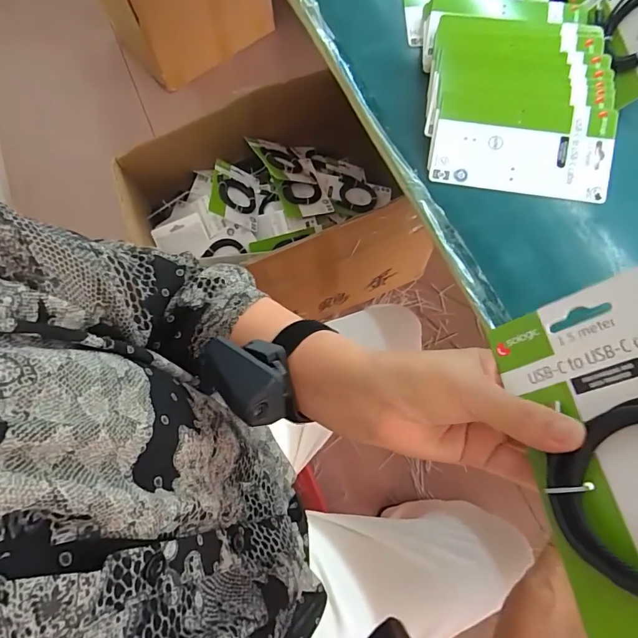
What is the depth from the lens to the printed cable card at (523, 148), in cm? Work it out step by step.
Edge pixels: (432, 131), (614, 154)
Real size across the view ≈ 19.6 cm
Apparent size = √((614 - 432)² + (154 - 131)²) = 183 px
Focal length ≈ 420 px
Depth = focal length · real size / apparent size = 420 · 19.6 / 183 = 45.0 cm
